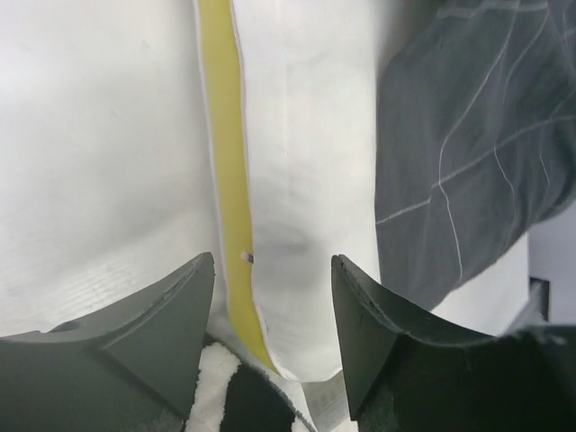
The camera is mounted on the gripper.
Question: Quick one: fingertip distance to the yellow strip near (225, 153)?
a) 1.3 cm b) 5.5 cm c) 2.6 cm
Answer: b

